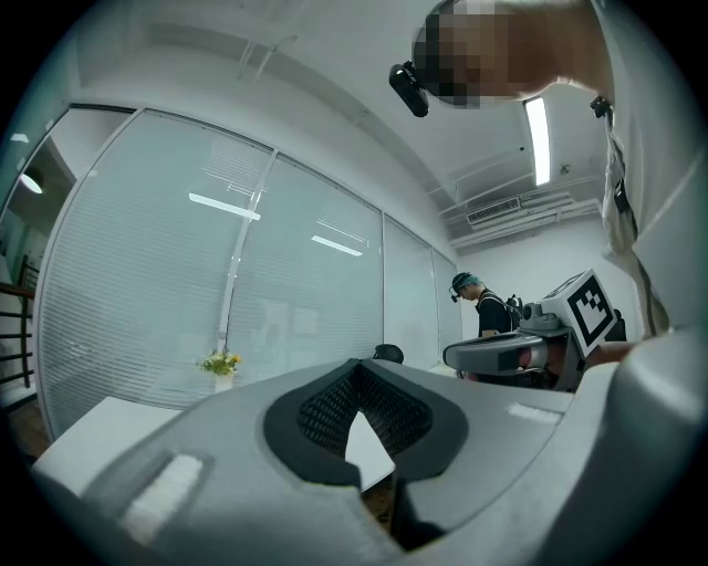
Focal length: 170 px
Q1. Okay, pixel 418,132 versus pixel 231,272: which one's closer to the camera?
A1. pixel 231,272

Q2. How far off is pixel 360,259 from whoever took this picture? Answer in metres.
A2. 1.26

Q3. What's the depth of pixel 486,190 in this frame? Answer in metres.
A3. 2.10

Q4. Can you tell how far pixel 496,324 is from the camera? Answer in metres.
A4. 0.96

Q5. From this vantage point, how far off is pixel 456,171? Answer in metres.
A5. 1.94

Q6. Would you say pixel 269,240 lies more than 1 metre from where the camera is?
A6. No.

